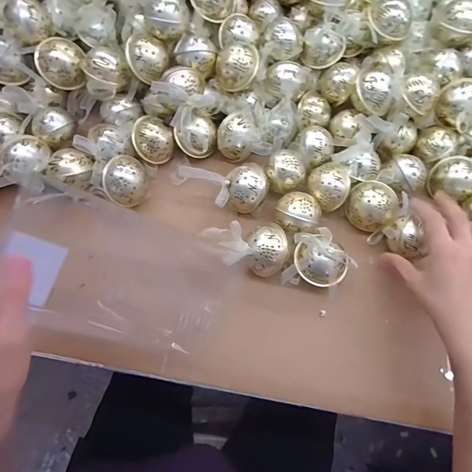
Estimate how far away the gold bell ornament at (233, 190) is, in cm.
40.4
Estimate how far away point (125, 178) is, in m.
0.390
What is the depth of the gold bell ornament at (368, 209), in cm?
41.4
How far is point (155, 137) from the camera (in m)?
0.418
